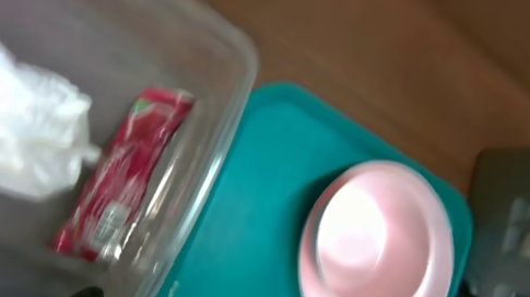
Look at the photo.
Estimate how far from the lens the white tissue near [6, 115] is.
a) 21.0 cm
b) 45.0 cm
a
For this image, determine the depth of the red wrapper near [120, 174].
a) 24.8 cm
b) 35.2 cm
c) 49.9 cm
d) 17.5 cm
a
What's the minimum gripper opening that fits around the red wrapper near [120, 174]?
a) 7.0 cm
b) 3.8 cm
b
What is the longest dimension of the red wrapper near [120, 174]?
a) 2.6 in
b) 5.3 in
b
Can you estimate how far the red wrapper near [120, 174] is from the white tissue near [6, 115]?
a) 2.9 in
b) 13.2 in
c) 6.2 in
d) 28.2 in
a
